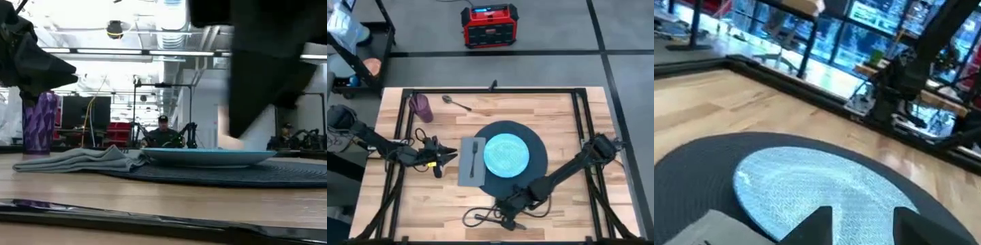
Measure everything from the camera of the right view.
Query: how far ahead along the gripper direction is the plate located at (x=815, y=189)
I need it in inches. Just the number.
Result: 10
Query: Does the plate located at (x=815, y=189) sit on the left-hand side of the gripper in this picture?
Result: yes
